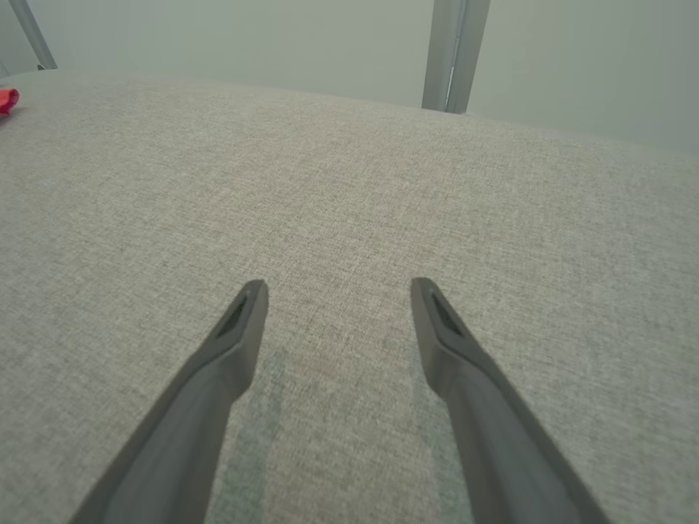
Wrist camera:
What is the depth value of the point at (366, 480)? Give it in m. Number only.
0.094

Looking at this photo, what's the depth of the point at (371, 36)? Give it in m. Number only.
0.519

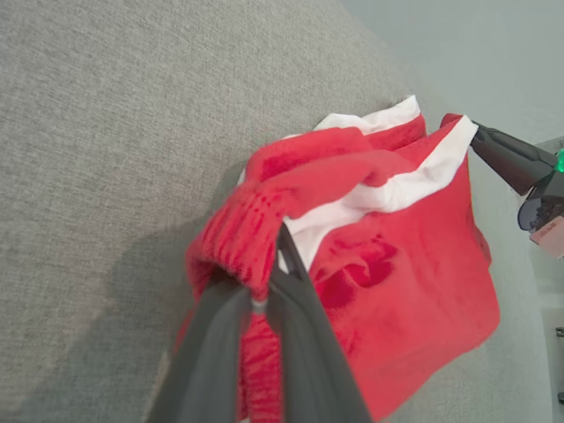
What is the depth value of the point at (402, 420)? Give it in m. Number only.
0.234

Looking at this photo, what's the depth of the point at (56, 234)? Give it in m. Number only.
0.110

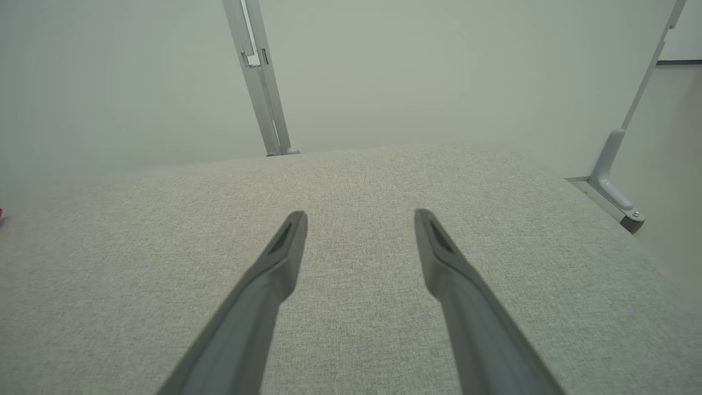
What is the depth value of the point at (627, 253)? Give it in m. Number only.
0.248

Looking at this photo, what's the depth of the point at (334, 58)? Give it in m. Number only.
0.628

